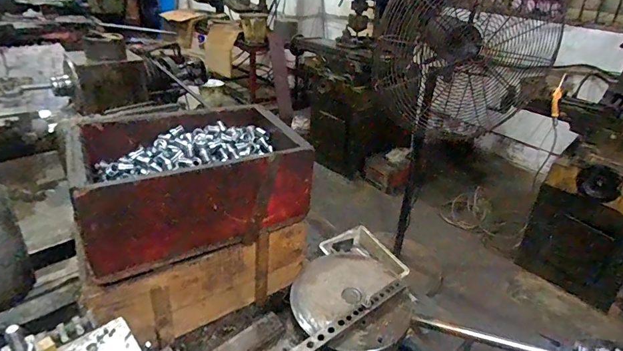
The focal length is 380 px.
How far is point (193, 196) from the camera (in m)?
0.592
